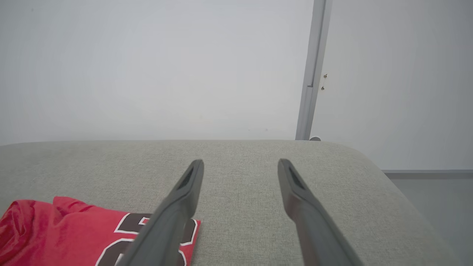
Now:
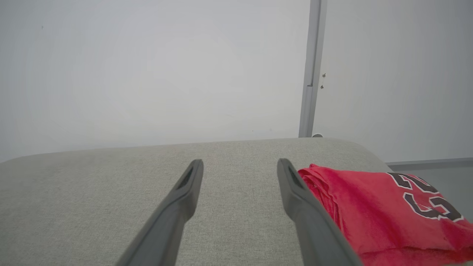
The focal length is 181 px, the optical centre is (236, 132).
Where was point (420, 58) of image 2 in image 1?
[426, 63]
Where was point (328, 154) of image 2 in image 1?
[324, 159]
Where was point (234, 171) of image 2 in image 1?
[221, 173]
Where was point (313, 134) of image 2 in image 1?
[311, 136]
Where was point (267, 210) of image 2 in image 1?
[251, 219]
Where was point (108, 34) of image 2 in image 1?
[99, 20]
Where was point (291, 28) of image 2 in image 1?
[292, 23]
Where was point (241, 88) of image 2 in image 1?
[237, 85]
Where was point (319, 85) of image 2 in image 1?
[320, 86]
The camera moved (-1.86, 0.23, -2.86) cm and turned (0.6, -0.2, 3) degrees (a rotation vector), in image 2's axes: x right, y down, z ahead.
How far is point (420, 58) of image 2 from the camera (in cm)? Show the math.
In image 1: (426, 63)
Lens distortion: too large to triangulate
Estimated depth ≈ 60.3 cm
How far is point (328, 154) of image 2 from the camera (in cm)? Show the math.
In image 1: (324, 159)
Lens distortion: small
Corrected for the turn = (324, 159) rotated by (-0.6, 0.2, -3) degrees = (326, 156)
Shift in x = 326 − 328 = -2 px, too small to triangulate
Estimated depth ≈ 39.4 cm
